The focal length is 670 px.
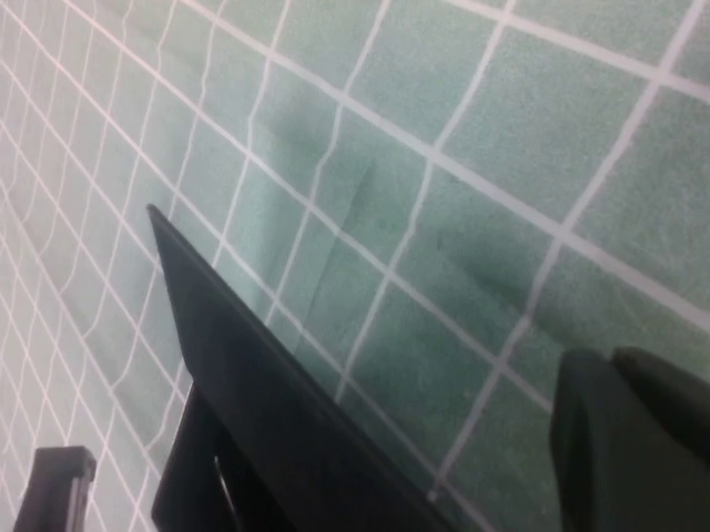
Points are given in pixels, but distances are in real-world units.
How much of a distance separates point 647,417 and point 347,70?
179 millimetres

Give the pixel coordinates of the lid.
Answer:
[256,387]

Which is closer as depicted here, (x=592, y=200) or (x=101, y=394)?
(x=592, y=200)

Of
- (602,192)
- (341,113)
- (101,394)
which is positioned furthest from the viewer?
(101,394)

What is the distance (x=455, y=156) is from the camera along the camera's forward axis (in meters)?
0.202

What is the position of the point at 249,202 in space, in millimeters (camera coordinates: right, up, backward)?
(-43, 33, -282)

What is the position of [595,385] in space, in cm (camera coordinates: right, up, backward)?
(3.6, -1.6, -10.1)

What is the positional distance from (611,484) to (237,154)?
9.44 inches

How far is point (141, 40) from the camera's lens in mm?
361

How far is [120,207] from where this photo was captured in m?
0.374

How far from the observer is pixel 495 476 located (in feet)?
0.623

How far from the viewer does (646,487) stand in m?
0.074

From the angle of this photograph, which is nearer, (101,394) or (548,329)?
(548,329)

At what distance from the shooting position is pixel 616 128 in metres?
0.167

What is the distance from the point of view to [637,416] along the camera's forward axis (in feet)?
0.301

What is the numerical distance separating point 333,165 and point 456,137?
0.183 ft

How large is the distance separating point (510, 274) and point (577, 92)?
5.1 cm

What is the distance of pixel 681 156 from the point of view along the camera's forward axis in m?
0.158
